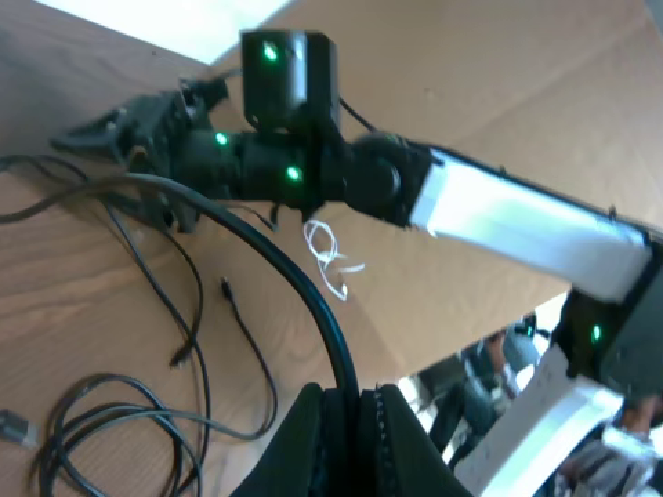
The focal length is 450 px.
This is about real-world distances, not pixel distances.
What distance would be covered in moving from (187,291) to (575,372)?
39.9cm

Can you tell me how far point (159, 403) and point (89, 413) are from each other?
0.218 feet

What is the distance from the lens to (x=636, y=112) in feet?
2.705

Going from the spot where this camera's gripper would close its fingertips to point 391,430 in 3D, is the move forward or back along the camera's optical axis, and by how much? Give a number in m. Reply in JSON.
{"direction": "back", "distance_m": 0.024}

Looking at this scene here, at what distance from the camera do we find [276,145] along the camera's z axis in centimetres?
33.0

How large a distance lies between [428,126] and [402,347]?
49.1 centimetres

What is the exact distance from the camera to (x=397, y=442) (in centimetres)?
6.7

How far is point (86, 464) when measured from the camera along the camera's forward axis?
1.045 ft

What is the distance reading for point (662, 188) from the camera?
84.7 cm

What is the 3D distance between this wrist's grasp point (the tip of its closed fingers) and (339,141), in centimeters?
25.1

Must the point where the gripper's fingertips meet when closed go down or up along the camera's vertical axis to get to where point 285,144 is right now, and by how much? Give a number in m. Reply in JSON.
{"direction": "up", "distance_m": 0.110}

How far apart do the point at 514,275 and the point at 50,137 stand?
841 millimetres

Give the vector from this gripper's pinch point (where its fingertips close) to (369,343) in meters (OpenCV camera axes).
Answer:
(0.077, 0.166, 0.849)

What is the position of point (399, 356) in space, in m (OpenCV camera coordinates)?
(0.159, 0.251, 1.030)

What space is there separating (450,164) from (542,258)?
100 mm

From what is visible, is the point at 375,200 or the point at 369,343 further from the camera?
the point at 369,343

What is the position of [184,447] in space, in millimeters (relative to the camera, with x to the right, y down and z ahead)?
(-128, 175, 398)

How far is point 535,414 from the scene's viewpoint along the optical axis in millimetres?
382

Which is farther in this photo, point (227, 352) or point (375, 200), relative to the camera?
point (227, 352)

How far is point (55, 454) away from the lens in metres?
0.303

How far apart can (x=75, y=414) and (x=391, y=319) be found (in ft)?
2.471

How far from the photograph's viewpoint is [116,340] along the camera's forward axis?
0.397 metres

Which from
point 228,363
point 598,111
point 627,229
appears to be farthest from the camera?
point 598,111

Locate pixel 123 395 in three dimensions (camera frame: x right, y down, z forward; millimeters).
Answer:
(-169, 120, 374)

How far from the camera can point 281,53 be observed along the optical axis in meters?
0.303

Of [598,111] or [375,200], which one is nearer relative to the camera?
[375,200]

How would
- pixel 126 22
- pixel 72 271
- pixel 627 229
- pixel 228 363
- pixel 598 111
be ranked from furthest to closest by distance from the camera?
pixel 598 111 > pixel 126 22 > pixel 228 363 > pixel 72 271 > pixel 627 229
